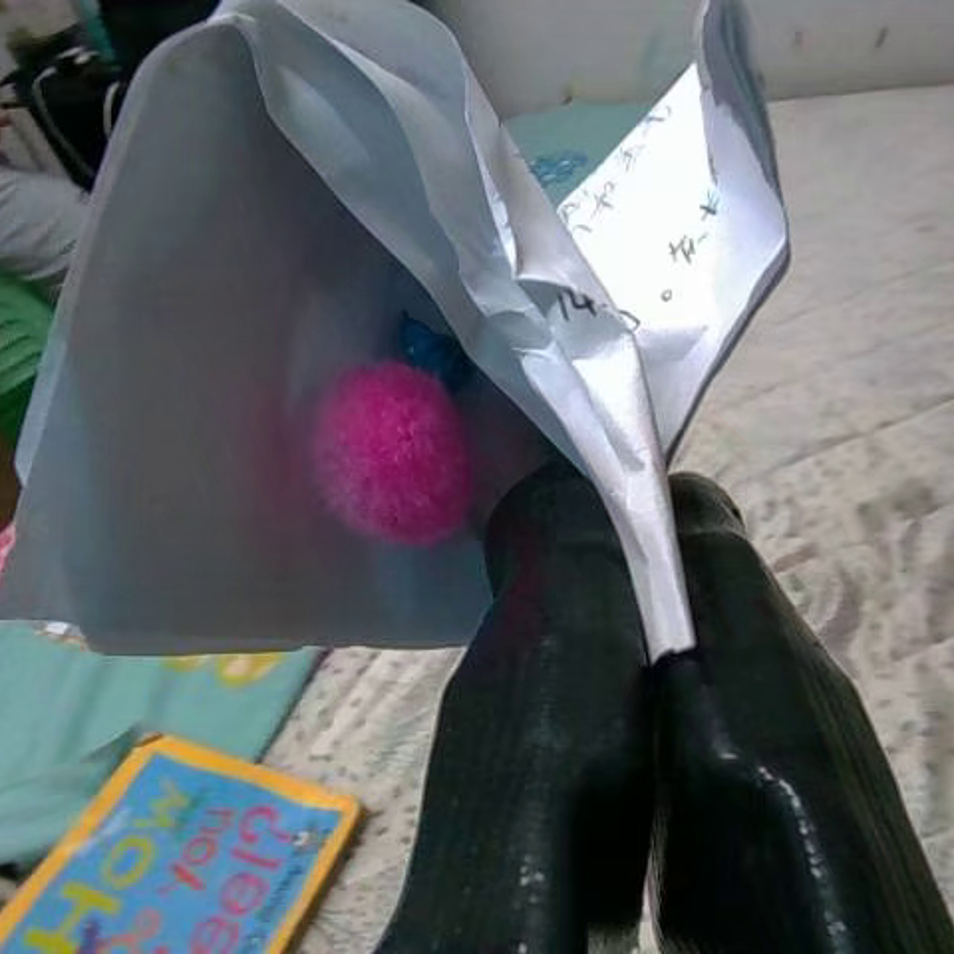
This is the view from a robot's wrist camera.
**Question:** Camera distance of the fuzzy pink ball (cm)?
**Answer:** Roughly 9.9 cm from the viewpoint.

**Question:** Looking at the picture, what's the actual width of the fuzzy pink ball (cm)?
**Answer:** That'd be about 1.9 cm.

